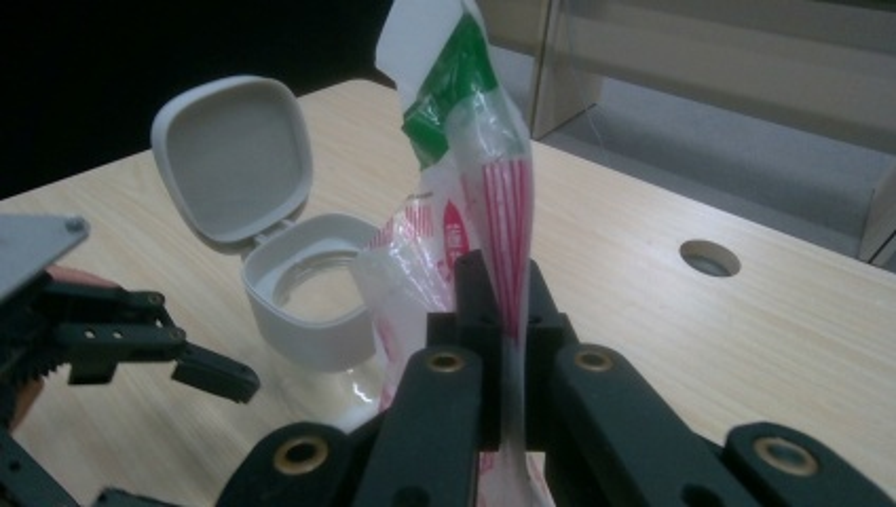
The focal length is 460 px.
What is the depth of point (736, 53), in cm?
137.1
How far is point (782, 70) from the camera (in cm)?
132.0
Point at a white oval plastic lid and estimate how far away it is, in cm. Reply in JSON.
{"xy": [231, 148], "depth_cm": 22.0}
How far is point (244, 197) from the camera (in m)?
0.237
